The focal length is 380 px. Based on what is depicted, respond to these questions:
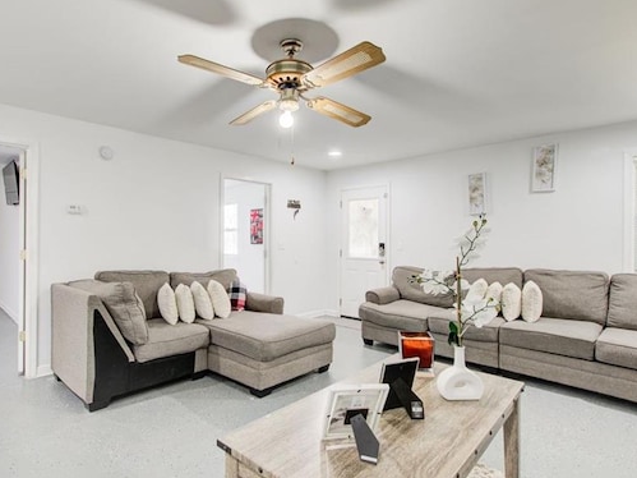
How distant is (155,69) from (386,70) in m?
1.54

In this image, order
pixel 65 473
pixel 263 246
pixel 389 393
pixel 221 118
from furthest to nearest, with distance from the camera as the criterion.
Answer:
pixel 263 246
pixel 221 118
pixel 65 473
pixel 389 393

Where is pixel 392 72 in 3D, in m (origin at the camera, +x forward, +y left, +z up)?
(2.62, -0.49, 1.12)

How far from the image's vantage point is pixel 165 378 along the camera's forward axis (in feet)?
9.90

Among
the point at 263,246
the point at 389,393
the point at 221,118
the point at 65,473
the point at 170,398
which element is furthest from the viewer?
the point at 263,246

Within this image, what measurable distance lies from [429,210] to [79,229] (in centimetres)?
416

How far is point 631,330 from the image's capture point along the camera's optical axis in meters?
3.52

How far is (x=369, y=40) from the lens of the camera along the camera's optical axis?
2190 millimetres

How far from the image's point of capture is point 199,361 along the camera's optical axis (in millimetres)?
3247

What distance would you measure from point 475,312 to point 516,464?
699 millimetres

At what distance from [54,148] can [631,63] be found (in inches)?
176

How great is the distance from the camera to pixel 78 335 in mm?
2683

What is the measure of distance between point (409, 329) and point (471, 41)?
2.77m

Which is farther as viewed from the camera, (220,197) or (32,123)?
(220,197)

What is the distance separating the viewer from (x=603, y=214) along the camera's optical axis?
13.4ft

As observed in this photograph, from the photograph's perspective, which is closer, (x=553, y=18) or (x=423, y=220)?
(x=553, y=18)

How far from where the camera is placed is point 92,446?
2166 millimetres

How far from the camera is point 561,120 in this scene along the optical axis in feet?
12.6

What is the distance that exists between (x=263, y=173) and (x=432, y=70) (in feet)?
9.94

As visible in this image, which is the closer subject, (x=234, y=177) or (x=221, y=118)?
(x=221, y=118)

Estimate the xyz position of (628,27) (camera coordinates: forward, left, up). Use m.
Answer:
(2.18, -1.63, 1.12)

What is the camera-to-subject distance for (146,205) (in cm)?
395

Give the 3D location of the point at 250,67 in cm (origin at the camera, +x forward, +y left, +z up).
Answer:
(247, 45, 113)
